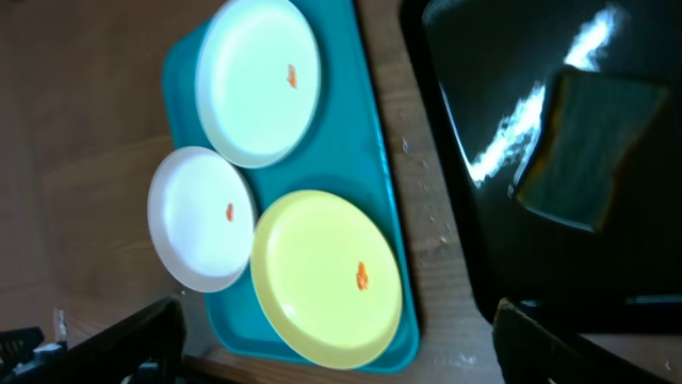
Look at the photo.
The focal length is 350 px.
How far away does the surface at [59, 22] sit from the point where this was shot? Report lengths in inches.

26.1

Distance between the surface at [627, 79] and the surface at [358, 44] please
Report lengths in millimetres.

201

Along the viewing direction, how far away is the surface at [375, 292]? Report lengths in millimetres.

338

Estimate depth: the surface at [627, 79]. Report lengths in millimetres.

221

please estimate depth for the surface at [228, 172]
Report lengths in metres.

0.422

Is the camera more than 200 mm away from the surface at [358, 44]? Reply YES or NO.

YES.

